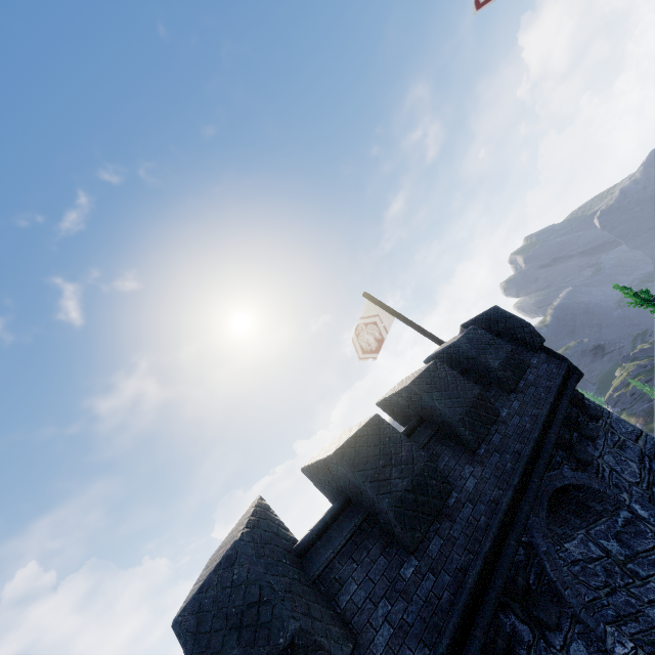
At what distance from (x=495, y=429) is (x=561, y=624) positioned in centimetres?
324

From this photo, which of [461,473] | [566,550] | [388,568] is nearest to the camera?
[388,568]

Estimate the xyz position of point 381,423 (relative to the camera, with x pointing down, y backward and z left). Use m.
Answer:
(1.80, -6.14, -1.01)

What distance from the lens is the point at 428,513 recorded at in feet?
17.0

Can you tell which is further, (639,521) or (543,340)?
(543,340)

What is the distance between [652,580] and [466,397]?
18.7ft

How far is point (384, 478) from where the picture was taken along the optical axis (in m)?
5.29

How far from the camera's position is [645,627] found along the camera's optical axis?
30.2ft

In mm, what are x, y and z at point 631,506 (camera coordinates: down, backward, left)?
(3781, -6934, -6446)

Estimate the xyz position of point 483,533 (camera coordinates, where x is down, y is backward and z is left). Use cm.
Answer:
(343, -545, -260)

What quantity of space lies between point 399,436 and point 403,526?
1.48 m

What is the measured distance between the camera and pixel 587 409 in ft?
29.7

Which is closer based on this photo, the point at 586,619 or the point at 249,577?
the point at 249,577

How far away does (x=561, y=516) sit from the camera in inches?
312

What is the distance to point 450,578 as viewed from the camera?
4828 millimetres

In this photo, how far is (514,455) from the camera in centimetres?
684

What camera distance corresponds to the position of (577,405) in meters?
9.13

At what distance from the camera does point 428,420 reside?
711cm

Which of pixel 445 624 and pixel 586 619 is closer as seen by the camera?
pixel 445 624

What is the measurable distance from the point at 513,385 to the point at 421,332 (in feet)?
13.6

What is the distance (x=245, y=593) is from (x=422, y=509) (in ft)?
9.18

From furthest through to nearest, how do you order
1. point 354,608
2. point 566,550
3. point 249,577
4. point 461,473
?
point 566,550
point 461,473
point 354,608
point 249,577

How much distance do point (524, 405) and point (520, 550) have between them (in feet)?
11.1
